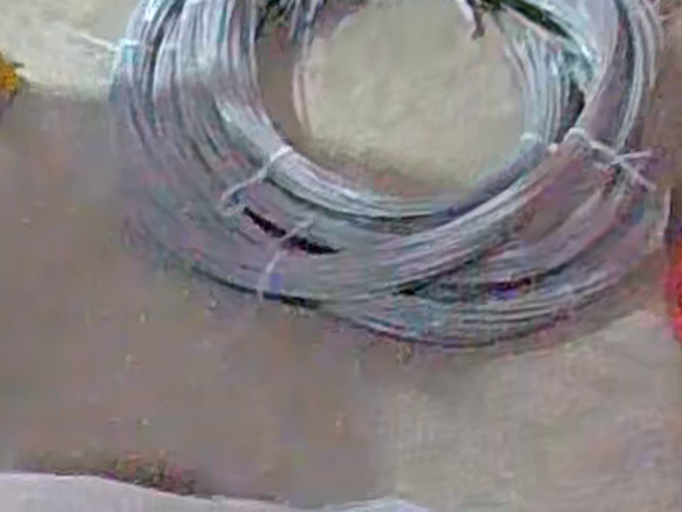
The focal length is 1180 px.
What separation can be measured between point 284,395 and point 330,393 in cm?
4.9

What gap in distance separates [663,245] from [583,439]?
204 mm

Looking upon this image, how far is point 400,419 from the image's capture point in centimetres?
120.6

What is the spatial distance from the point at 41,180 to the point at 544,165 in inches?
22.05

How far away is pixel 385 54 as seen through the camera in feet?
4.606

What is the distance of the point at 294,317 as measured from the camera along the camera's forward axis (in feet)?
4.069

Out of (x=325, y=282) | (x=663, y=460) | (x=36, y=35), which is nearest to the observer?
(x=663, y=460)

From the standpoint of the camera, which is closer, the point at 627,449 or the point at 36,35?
the point at 627,449

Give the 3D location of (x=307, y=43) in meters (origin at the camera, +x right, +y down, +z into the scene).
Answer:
(-0.039, -0.252, 1.382)

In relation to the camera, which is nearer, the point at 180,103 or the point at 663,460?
the point at 663,460

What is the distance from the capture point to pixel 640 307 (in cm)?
115.1

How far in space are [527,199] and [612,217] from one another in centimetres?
8.6

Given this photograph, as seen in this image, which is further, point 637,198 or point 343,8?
point 343,8

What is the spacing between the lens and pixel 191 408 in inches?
49.02

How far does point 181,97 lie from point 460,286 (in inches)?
15.27

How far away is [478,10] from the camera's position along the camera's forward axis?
1.405 m

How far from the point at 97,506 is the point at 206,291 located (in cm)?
79.5

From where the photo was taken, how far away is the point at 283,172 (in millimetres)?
1238

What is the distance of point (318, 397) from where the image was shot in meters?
1.230

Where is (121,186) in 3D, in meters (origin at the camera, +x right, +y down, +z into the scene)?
(-0.243, -0.077, 1.298)

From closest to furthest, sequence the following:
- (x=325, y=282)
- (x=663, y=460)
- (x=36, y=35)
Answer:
(x=663, y=460)
(x=325, y=282)
(x=36, y=35)

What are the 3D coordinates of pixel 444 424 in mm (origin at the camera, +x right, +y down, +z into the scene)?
(104, 169, 1189)

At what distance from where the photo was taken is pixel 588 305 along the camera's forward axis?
1168 millimetres
